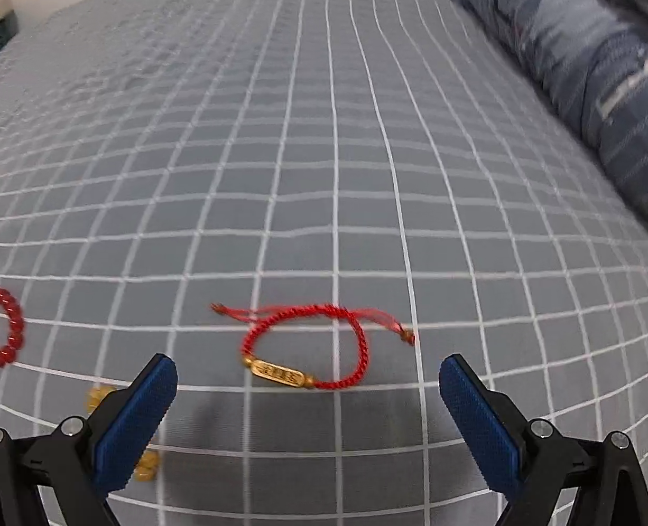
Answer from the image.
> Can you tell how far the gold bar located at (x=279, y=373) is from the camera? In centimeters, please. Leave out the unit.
17.1
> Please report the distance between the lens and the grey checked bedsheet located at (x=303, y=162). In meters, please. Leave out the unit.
0.271
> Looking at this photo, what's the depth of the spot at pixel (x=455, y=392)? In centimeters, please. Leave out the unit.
9.8
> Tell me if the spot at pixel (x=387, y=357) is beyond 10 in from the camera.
no
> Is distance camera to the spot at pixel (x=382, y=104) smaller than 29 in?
yes
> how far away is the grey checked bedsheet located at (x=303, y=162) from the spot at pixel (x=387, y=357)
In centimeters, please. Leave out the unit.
17.6
